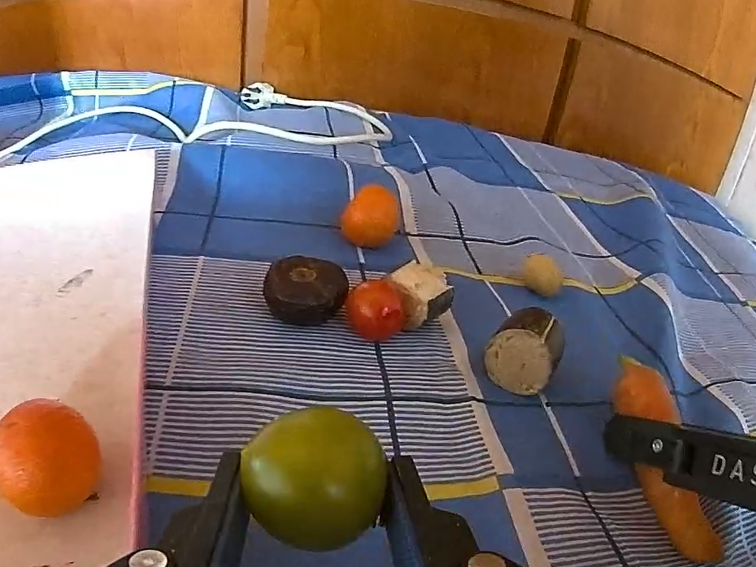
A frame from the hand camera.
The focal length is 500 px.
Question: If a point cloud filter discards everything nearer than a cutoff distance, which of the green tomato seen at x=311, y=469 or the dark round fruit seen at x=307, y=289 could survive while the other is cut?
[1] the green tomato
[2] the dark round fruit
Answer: 2

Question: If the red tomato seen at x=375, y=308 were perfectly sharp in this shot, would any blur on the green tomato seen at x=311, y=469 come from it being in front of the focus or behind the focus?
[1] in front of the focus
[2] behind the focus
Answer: 1

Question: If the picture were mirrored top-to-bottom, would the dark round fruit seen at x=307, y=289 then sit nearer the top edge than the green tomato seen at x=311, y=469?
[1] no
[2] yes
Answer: 1

